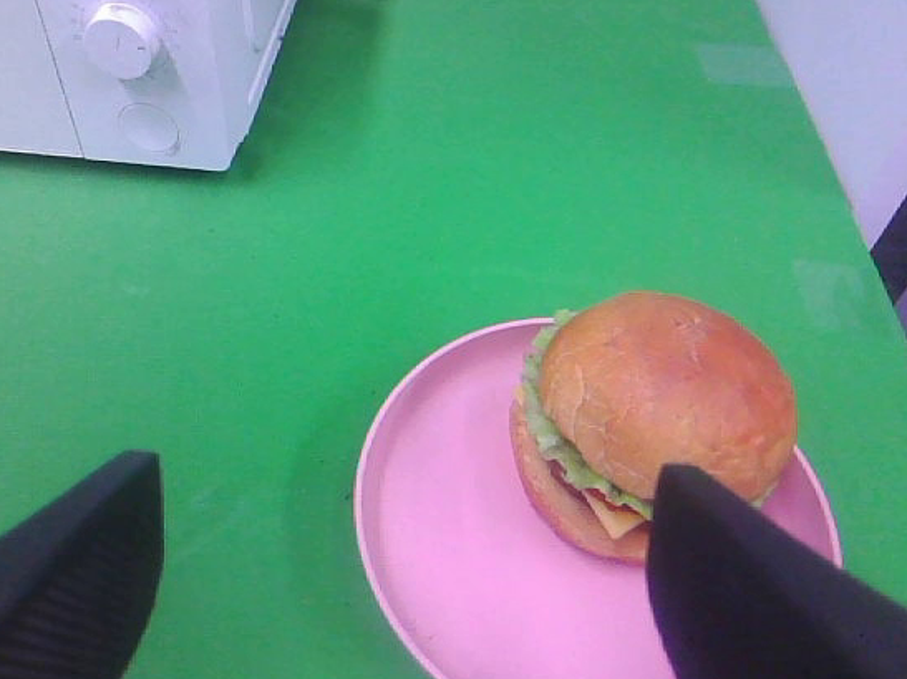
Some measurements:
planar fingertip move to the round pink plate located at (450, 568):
right: 0.02 m, down: 0.17 m
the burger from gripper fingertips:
0.21 m
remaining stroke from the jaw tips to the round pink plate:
0.20 m
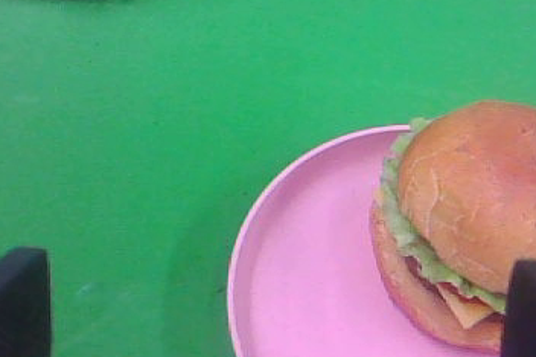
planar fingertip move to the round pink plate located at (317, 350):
right: 0.02 m, down: 0.17 m
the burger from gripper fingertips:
0.21 m
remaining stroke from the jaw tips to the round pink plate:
0.20 m
